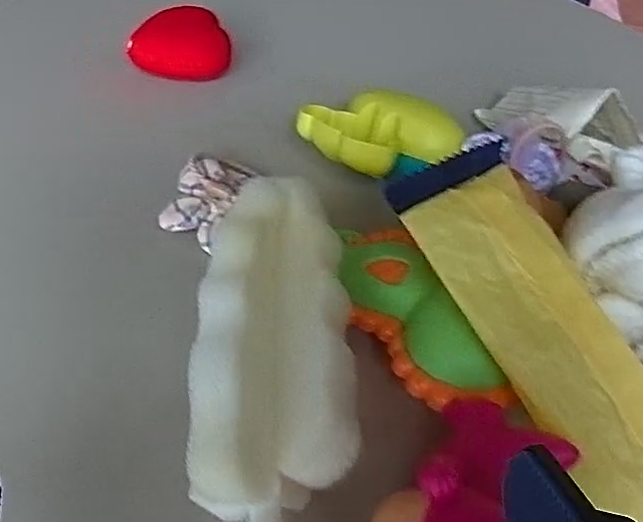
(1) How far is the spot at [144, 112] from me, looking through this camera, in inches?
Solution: 9.9 in.
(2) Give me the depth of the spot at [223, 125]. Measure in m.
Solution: 0.252 m.
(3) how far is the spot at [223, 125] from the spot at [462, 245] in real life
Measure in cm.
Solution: 13.2 cm.
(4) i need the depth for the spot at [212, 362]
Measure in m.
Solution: 0.132 m.
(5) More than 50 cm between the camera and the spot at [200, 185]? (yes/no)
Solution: No.
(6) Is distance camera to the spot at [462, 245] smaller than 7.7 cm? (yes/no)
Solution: No.
